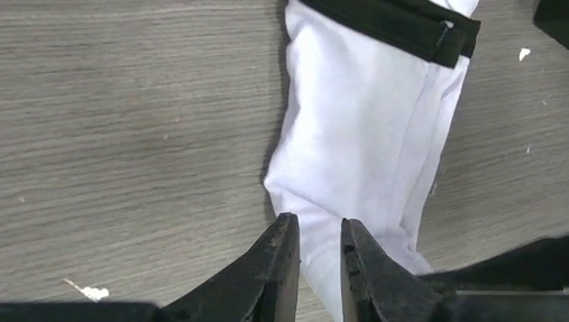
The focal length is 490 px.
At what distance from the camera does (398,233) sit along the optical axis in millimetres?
263

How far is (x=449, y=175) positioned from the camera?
11.36 inches

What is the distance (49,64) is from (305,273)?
0.154 meters

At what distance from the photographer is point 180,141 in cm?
23.2

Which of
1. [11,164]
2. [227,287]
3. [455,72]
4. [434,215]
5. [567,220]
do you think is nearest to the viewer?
[227,287]

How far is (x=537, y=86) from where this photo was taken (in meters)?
0.303

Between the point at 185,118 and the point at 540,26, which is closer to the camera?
the point at 185,118

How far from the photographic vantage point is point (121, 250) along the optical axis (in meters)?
0.230

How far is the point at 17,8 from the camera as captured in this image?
0.667 feet

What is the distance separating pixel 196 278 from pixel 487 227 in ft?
0.610

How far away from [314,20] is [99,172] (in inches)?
4.76

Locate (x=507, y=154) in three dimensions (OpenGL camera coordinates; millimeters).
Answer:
(145, 4, -302)

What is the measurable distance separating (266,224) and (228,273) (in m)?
0.154

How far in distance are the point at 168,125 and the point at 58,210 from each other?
2.35 inches

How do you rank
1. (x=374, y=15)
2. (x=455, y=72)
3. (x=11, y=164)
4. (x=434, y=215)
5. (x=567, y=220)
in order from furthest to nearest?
(x=567, y=220)
(x=434, y=215)
(x=455, y=72)
(x=374, y=15)
(x=11, y=164)

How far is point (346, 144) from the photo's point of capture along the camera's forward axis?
24.7cm

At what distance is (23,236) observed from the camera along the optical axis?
215mm

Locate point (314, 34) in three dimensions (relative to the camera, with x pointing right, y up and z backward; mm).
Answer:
(15, 61, -233)

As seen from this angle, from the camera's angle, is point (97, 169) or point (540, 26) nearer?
point (97, 169)

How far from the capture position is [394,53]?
0.801 ft

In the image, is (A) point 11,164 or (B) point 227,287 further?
(A) point 11,164

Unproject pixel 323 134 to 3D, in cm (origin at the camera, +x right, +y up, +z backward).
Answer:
(2.0, 1.4, -24.3)

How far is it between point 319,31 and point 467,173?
0.133 metres
